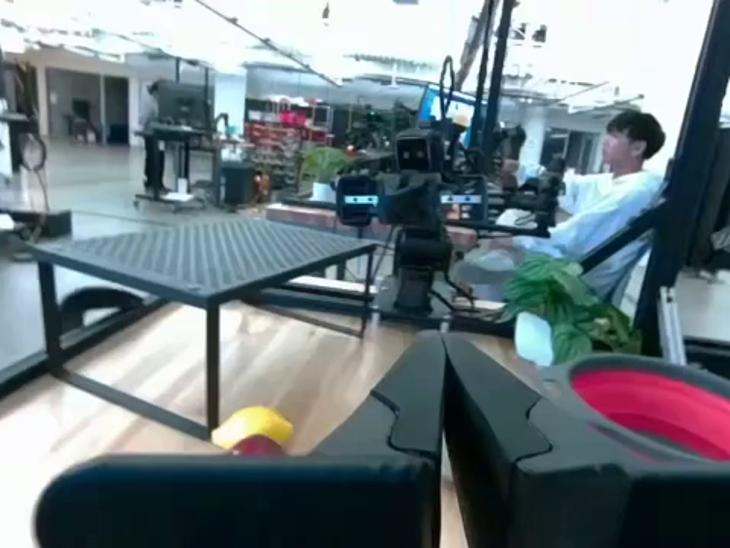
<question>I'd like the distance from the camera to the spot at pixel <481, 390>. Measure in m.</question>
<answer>0.07 m</answer>
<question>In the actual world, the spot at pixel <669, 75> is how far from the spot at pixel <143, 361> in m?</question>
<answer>4.39 m</answer>
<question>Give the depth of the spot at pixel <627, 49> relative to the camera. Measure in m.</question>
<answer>3.68 m</answer>
